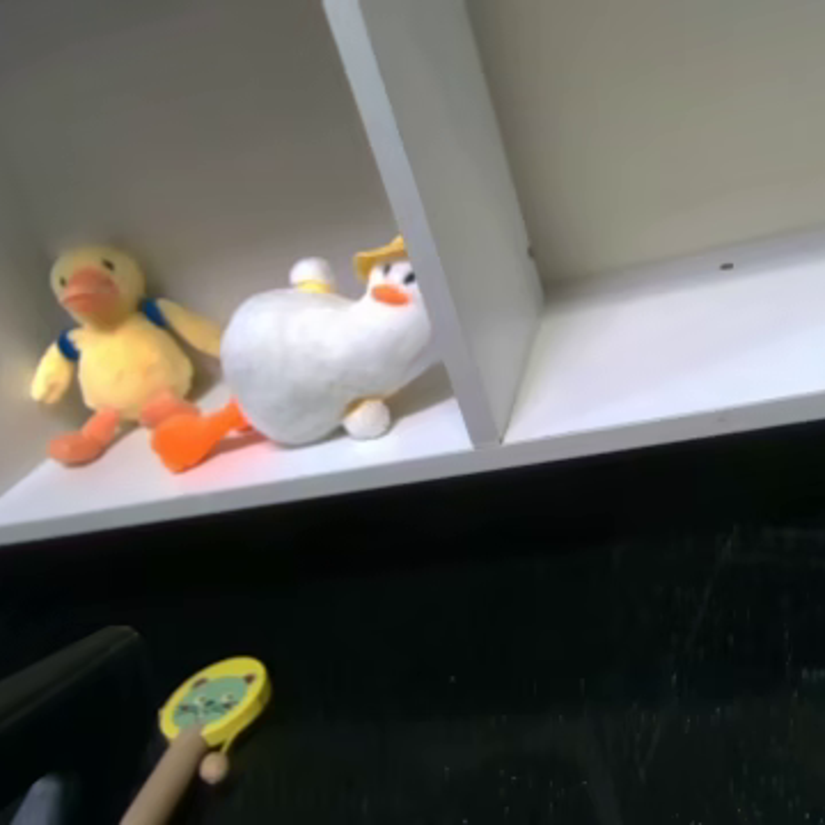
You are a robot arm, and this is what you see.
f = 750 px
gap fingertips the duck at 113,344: 42.9 centimetres
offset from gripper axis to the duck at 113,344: 24.4 centimetres left, then 10.0 centimetres down
